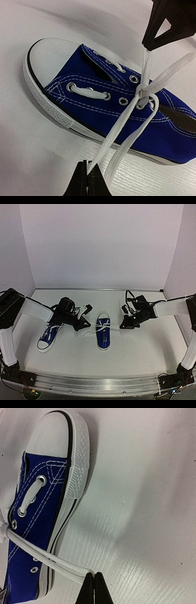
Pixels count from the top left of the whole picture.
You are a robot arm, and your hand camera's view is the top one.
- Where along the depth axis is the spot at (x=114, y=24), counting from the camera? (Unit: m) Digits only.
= 0.259
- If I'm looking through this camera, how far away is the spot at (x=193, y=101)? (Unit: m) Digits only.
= 0.232
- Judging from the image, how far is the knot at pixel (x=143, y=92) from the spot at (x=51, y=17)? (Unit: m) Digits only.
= 0.219
